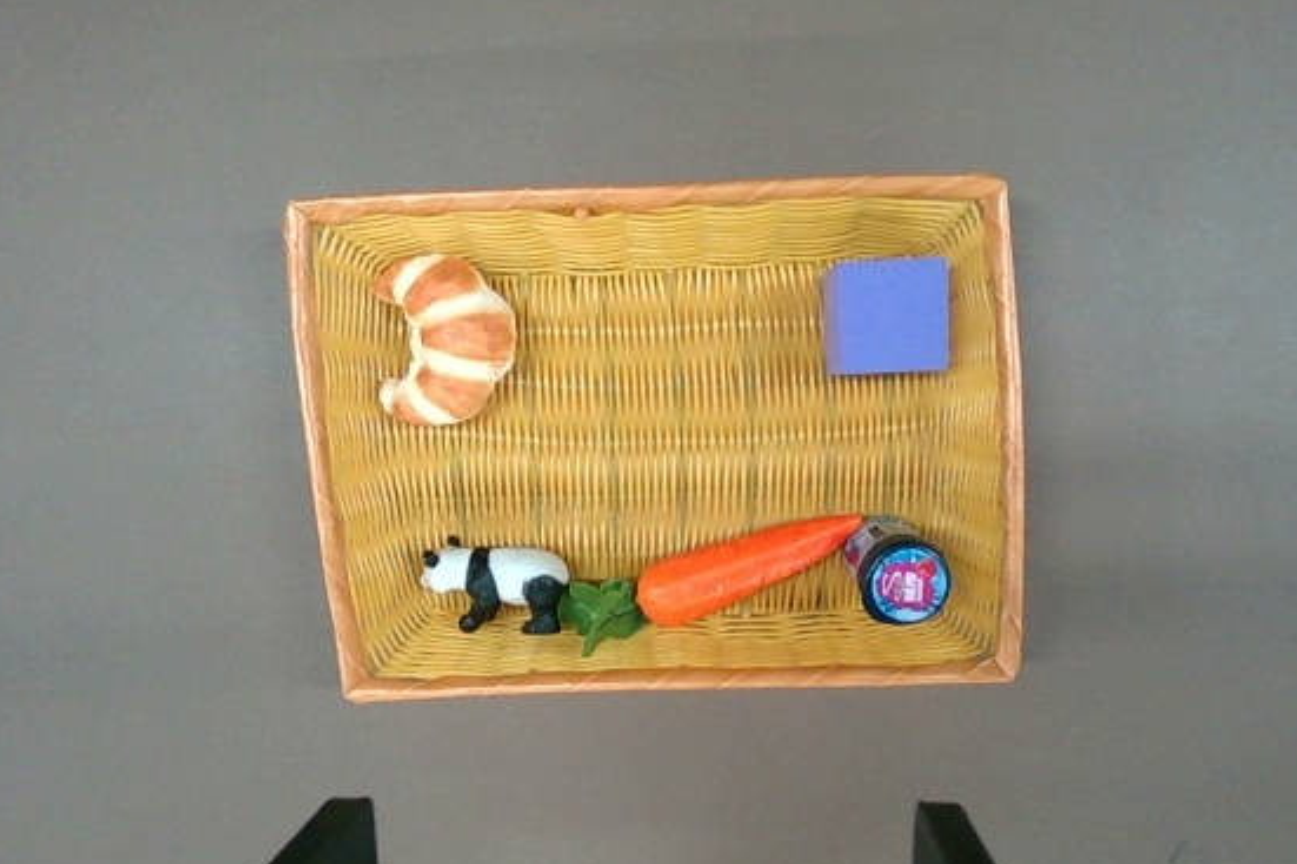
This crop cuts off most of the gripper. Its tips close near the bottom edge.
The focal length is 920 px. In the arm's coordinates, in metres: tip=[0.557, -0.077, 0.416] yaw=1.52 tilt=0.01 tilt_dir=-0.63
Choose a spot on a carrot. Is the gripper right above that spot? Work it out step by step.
Carrot: pixel (697, 582)
Where the gripper would land: (690, 547)
Gap right in the image ≈ 0.004 m
Gap up in the image ≈ -0.019 m
Image right, in the arm's axes = (cos(yaw), sin(yaw)) = (cos(1.52), sin(1.52)) = (0.051, 0.999)
Image up, in the arm's axes = (-sin(yaw), cos(yaw)) = (-0.999, 0.051)
Move = gap right × image right + gap up × image up = 0.004 × (0.051, 0.999) + (-0.019) × (-0.999, 0.051) = (0.019, 0.003) m
New position = tip + move = (0.557, -0.077) + (0.019, 0.003) = (0.576, -0.074) m
Distance to move = √(0.019² + 0.003²) = 0.019 m
Lined up (within 0.02 m)? 0.019 < 0.02, so yes
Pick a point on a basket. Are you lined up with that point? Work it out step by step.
Basket: pixel (672, 417)
Where the gripper would land: (690, 547)
Gap right in the image ≈ -0.010 m
Gap up in the image ≈ 0.080 m
Image right, in the arm's axes = (cos(yaw), sin(yaw)) = (cos(1.52), sin(1.52)) = (0.051, 0.999)
Image up, in the arm's axes = (-sin(yaw), cos(yaw)) = (-0.999, 0.051)
Move = gap right × image right + gap up × image up = -0.010 × (0.051, 0.999) + 0.080 × (-0.999, 0.051) = (-0.080, -0.006) m
New position = tip + move = (0.557, -0.077) + (-0.080, -0.006) = (0.477, -0.083) m
Distance to move = √((-0.080)² + (-0.006)²) = 0.080 m
Lined up (within 0.02 m)? 0.080 ≥ 0.02, so no
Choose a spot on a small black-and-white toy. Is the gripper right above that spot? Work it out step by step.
Small black-and-white toy: pixel (530, 577)
Where the gripper would land: (690, 547)
Gap right in the image ≈ -0.096 m
Gap up in the image ≈ -0.015 m
Image right, in the arm's axes = (cos(yaw), sin(yaw)) = (cos(1.52), sin(1.52)) = (0.051, 0.999)
Image up, in the arm's axes = (-sin(yaw), cos(yaw)) = (-0.999, 0.051)
Move = gap right × image right + gap up × image up = -0.096 × (0.051, 0.999) + (-0.015) × (-0.999, 0.051) = (0.010, -0.097) m
New position = tip + move = (0.557, -0.077) + (0.010, -0.097) = (0.567, -0.174) m
Distance to move = √(0.010² + (-0.097)²) = 0.098 m
Lined up (within 0.02 m)? 0.098 ≥ 0.02, so no
